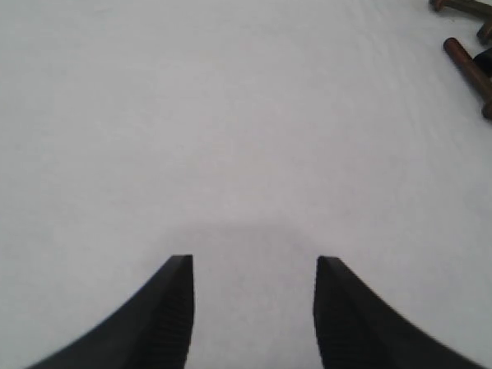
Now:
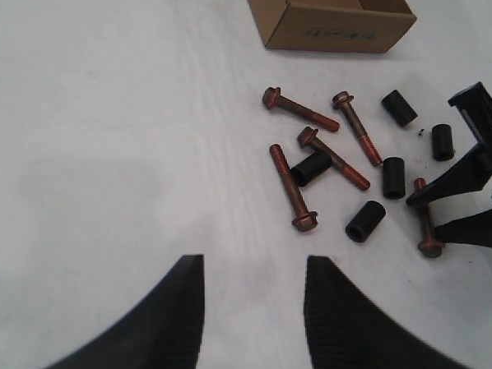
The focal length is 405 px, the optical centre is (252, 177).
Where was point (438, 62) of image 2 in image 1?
out of view
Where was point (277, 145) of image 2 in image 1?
[453, 39]
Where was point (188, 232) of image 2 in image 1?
[355, 117]
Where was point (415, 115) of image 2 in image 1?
out of view
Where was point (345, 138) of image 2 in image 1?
out of view
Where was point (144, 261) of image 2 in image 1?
[310, 138]
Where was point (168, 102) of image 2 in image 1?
[325, 10]
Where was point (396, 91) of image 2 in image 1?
out of view
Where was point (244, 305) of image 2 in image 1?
[427, 187]
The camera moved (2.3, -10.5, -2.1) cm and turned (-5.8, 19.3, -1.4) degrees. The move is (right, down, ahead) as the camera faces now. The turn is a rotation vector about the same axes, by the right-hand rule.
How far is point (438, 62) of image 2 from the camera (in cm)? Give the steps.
Same point in image 1: out of view, so can't triangulate
Depth ~ 51.4 cm
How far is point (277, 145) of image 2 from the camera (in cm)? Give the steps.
Same point in image 1: (453, 39)
Lens distortion: small
Without the rotation = (453, 39) rotated by (5.8, -19.3, 1.4) degrees = (310, 11)
Disparity in y = 11 - 145 = -134 px
Pixels from centre = 11 - 177 = -166 px
Depth = (focal length * move down - pixels from centre * move ahead) / disparity = (405 * (-10.5) - (-166) * (-2.1)) / (-134) = (-4252.5 - 348.6) / (-134) = -4601.1 / (-134) = 34.3 cm
